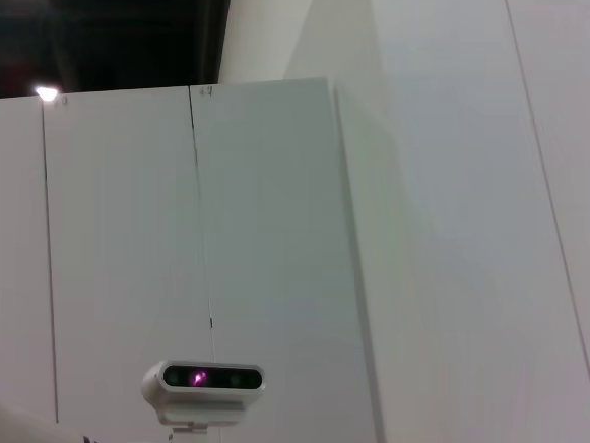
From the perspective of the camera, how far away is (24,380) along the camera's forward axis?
1.149 metres

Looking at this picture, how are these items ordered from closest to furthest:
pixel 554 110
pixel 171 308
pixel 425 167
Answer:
pixel 554 110
pixel 425 167
pixel 171 308

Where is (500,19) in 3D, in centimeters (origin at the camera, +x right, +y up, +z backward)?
(24.1, 23.7, -72.6)

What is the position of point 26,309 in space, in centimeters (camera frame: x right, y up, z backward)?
(-50.7, -16.6, -117.6)

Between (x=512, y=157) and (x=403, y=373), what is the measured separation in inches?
20.04

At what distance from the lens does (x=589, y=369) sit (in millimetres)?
636

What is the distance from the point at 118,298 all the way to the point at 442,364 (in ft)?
2.056

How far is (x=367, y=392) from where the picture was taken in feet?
4.020

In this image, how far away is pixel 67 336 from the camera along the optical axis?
117.5 cm

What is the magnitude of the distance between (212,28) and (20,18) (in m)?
1.255

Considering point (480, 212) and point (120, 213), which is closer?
point (480, 212)

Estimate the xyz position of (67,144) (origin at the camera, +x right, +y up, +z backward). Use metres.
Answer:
(-0.461, 0.156, -1.255)

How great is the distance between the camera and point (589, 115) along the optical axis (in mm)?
603

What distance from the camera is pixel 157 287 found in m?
1.217

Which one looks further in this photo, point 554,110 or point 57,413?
point 57,413

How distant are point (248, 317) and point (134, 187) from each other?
35.1 cm

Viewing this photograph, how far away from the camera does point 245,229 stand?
126.6cm

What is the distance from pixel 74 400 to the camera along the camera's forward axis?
1.153 metres

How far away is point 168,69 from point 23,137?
286.9 cm

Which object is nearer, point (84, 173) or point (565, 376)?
point (565, 376)

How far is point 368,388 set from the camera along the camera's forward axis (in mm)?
1228

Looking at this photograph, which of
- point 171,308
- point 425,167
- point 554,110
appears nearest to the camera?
point 554,110

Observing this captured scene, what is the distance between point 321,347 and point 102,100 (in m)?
0.682
